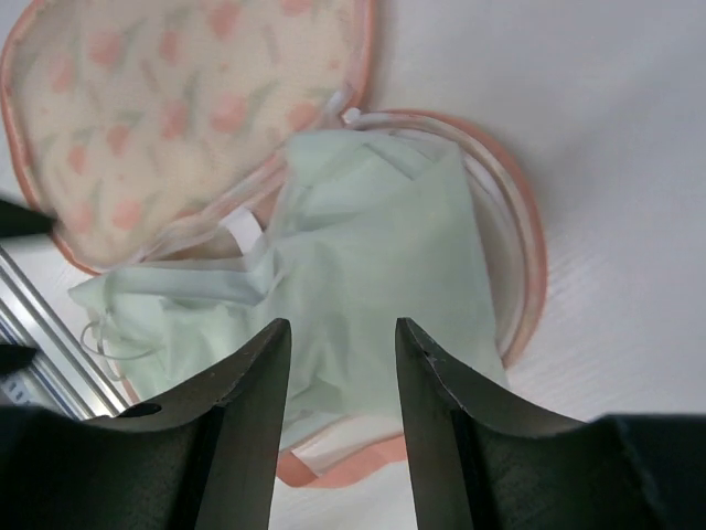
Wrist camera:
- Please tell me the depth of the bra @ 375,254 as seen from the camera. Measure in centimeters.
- about 24.7 cm
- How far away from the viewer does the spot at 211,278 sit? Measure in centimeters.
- about 28.3 cm
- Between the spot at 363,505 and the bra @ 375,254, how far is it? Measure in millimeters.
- about 203 mm
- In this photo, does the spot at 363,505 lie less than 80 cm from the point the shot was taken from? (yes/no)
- yes
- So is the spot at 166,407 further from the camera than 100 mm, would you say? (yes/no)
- no
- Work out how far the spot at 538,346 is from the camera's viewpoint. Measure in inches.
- about 9.6 in
